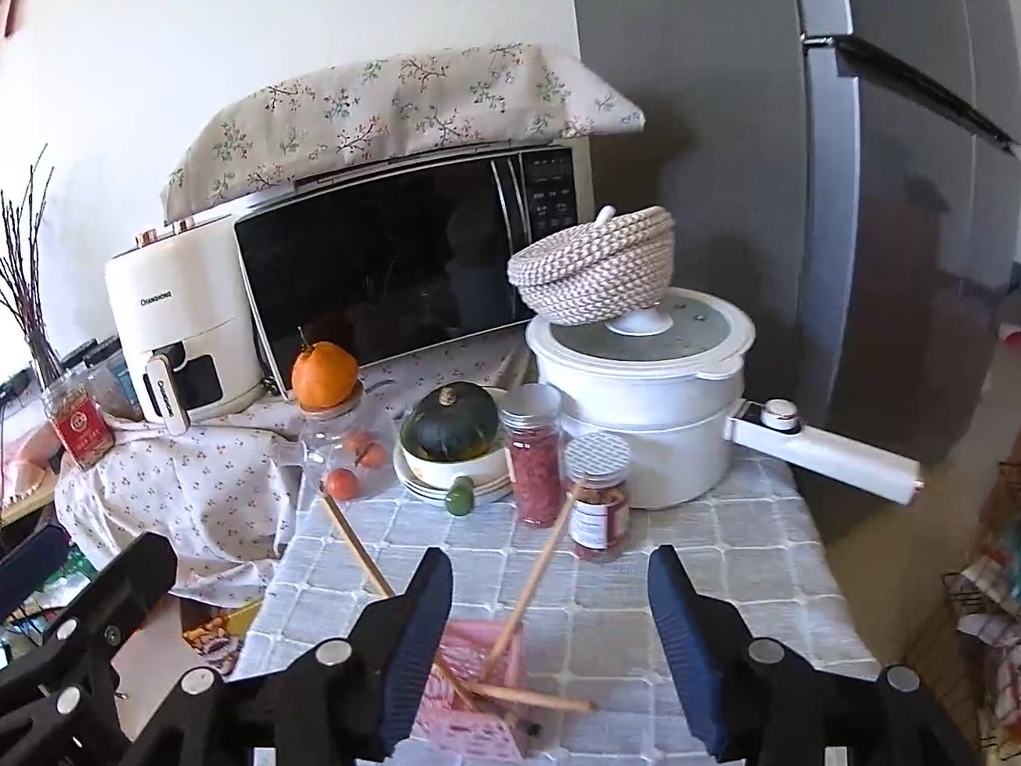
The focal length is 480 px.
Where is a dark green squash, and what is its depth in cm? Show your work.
Position in the image: (452, 426)
Endpoints: (450, 383), (450, 461)
Span in pixels = 461 − 383 = 78 px
Actual span ≈ 9.1 cm
Distance from the camera = focal length × actual span / span in pixels = 480 × 9.1 / 78 = 56.0 cm
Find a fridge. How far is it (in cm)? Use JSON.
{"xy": [827, 79], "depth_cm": 34.5}
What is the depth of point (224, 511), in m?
0.604
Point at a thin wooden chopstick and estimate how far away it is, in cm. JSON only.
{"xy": [501, 641], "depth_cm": 30.5}
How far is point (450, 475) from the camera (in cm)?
50.3
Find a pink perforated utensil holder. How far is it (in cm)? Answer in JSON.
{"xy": [457, 730], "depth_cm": 28.0}
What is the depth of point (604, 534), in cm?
44.3
